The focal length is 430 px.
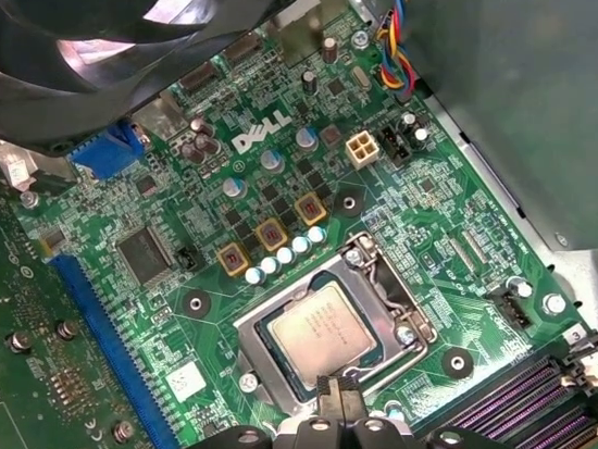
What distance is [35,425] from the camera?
0.405 ft

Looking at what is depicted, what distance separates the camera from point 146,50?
0.435 feet

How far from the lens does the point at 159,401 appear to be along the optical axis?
17.7 centimetres

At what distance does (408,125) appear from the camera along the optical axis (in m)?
0.168

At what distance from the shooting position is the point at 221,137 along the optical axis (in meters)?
0.186

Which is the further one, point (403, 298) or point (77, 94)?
point (403, 298)

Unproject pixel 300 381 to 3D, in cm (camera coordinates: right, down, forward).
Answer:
(0.1, 6.1, 16.8)

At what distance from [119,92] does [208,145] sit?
5.6 centimetres

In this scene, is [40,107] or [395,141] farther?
[395,141]

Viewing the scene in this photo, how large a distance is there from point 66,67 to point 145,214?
78 millimetres

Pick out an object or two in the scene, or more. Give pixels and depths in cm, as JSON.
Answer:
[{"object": "blue connector", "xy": [107, 150], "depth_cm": 17.1}, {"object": "black fan", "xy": [123, 27], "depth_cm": 10.4}, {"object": "cpu", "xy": [318, 331], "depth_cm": 16.8}, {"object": "green motherboard", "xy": [418, 211], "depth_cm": 17.5}]

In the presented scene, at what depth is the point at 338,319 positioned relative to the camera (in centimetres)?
16.8

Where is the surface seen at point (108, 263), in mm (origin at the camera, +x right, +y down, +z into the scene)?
(-81, 17, 185)

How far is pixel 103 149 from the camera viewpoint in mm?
169

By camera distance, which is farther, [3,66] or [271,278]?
[271,278]

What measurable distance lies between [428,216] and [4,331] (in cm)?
15.3

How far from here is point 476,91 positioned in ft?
0.505

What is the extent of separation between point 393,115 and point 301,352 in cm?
10.4
